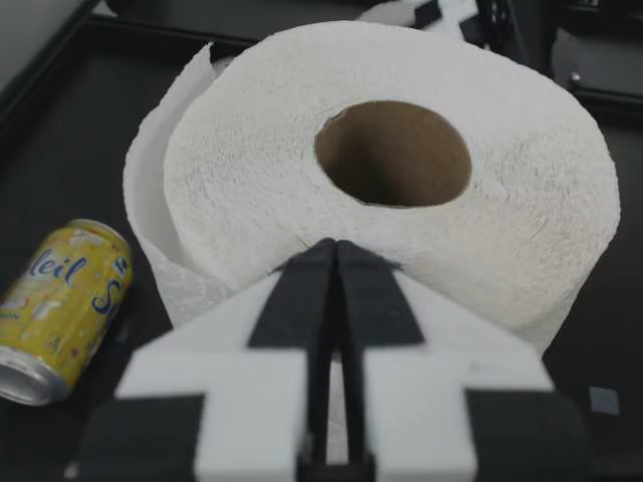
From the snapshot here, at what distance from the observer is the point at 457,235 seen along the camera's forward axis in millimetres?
124

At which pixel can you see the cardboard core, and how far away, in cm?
(394, 153), 15.7 cm

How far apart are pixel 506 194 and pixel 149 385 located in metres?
0.087

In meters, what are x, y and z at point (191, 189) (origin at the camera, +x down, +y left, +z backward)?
(-0.010, 0.030, -0.129)

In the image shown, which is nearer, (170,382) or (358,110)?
(170,382)

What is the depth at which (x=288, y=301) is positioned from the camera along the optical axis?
3.38 inches

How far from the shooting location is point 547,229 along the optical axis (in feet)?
0.412

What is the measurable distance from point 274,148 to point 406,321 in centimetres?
6.8

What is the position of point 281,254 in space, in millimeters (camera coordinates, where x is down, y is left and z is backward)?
(3, 11, -122)

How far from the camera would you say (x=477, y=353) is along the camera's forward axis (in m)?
0.071

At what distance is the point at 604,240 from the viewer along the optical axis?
124 mm

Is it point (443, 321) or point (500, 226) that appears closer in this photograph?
point (443, 321)

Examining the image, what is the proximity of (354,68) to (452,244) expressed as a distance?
0.178 ft

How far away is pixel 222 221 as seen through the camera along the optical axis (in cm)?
12.6

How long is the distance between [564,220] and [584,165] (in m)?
0.016

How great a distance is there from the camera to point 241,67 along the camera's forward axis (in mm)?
152

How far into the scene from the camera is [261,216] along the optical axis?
0.126 m

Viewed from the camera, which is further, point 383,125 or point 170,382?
point 383,125
